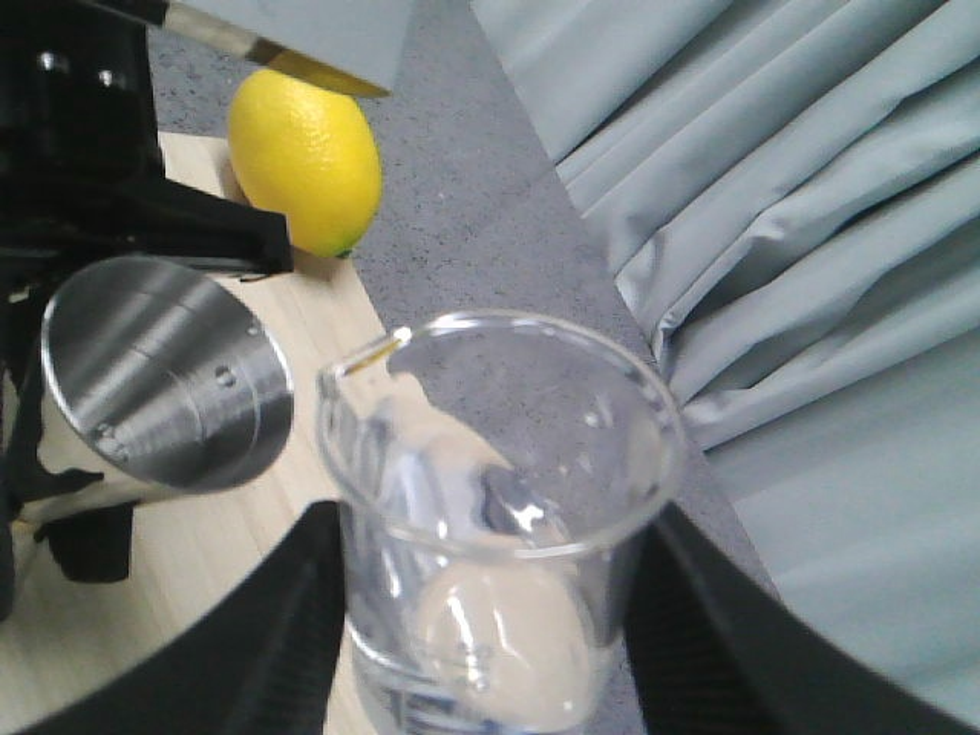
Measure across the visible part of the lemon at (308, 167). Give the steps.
Real span ≈ 6.7 cm
Edge pixels: (229, 139), (379, 192)
Apparent span = √((379 − 229)² + (192 − 139)²) = 159 px
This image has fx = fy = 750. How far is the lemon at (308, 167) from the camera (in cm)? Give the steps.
Distance from the camera = focal length × real span ÷ apparent span = 750 × 6.7 ÷ 159 = 31.6 cm
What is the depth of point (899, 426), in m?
0.573
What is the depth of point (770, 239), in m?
0.558
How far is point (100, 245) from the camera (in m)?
0.162
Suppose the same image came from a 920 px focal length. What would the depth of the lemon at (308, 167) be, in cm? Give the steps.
Distance from the camera = focal length × real span ÷ apparent span = 920 × 6.7 ÷ 159 = 38.8 cm
